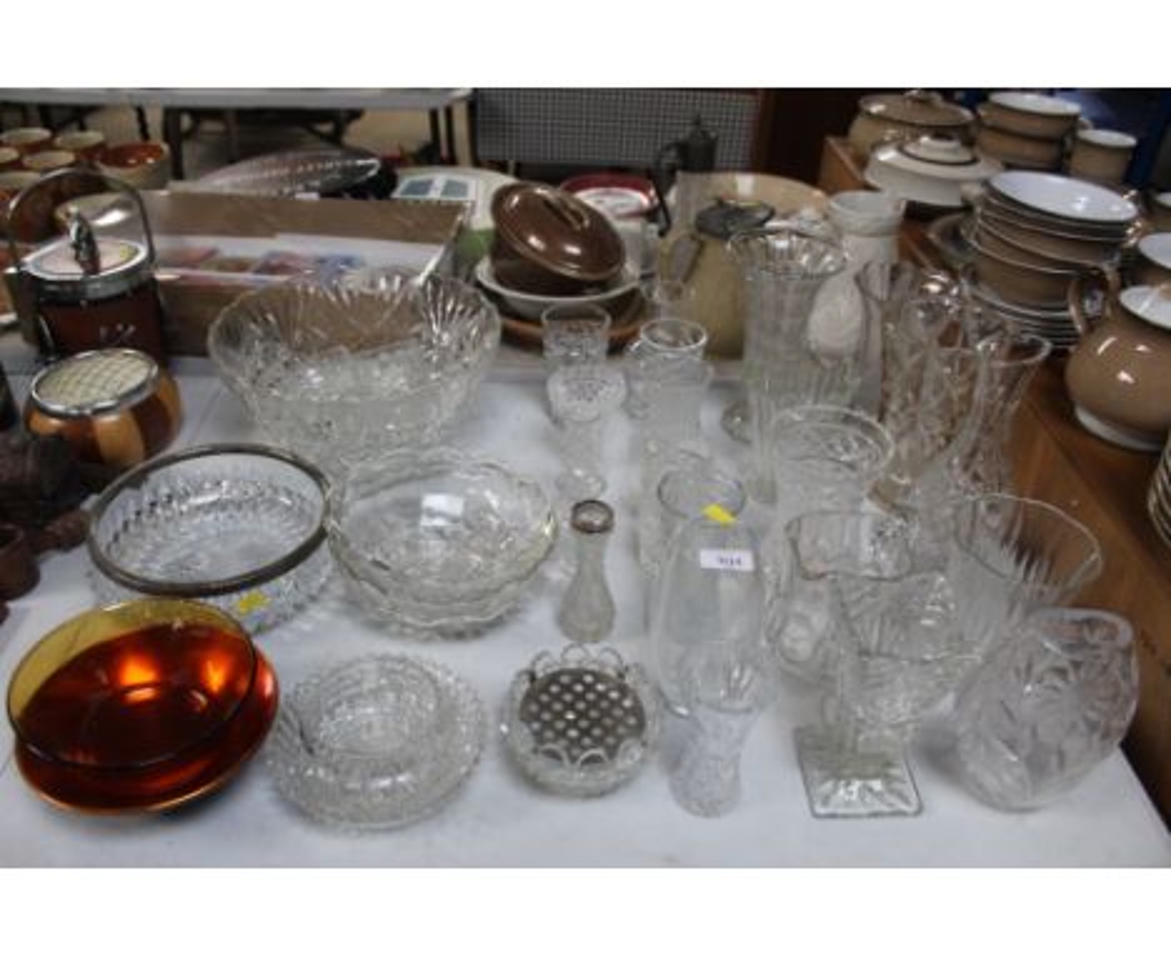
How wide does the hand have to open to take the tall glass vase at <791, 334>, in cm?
Approx. 11 centimetres.
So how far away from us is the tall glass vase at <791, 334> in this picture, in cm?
Approx. 113 centimetres.
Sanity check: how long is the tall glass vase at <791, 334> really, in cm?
Approx. 24 centimetres.
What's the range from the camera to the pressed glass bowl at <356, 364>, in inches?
Approx. 50 inches.
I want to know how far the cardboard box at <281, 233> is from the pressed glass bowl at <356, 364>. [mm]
Approx. 227 millimetres.
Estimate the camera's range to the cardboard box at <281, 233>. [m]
Approx. 1.40 metres.
